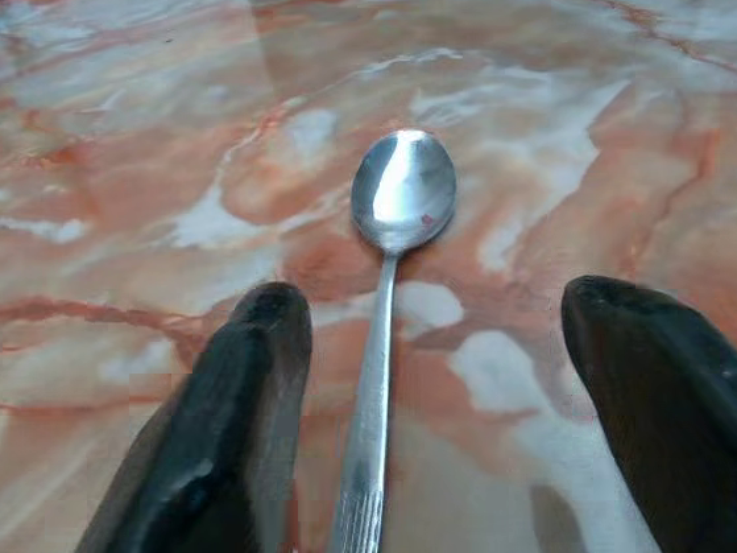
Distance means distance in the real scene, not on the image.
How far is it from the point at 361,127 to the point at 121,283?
5.10 inches

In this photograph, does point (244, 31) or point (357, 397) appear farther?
point (244, 31)

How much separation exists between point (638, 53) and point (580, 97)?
6.0cm

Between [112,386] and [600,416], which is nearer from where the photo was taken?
[600,416]

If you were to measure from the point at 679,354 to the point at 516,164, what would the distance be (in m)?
0.157

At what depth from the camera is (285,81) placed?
315 mm

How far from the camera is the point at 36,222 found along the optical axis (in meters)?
0.238

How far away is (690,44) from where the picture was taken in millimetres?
273

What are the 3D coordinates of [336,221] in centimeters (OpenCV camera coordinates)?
(-1.2, -2.1, 20.2)

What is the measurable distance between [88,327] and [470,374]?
0.127 m

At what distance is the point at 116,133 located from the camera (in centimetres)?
29.7

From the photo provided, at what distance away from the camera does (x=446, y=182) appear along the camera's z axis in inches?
7.41

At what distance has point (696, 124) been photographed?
214mm

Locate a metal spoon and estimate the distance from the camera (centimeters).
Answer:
(401, 190), 18.0 centimeters

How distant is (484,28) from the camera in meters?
0.334

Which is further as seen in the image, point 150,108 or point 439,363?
point 150,108

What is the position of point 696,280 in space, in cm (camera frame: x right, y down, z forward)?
(9.8, 0.1, 15.4)

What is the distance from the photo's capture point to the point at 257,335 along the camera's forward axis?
7.6cm
